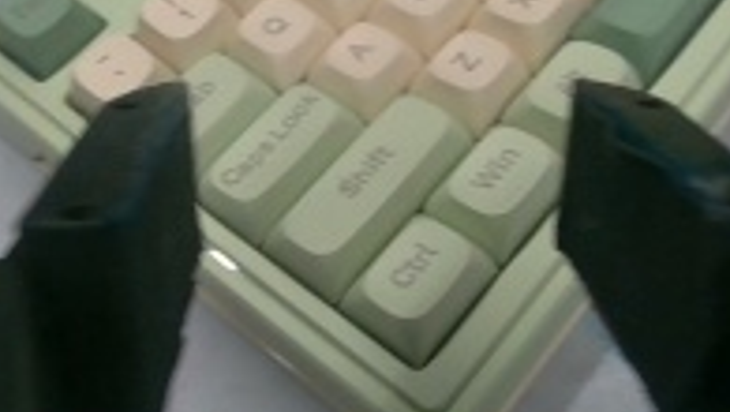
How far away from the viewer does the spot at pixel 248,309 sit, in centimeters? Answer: About 14.6 cm from the camera.
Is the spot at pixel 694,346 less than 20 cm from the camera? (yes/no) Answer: Yes.
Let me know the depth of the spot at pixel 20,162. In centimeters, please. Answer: I'd estimate 19.9 cm.
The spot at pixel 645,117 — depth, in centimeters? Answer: 9.6 cm or so.
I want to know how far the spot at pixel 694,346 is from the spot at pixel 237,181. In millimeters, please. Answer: 89 mm
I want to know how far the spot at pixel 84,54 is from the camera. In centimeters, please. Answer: The depth is 17.4 cm.
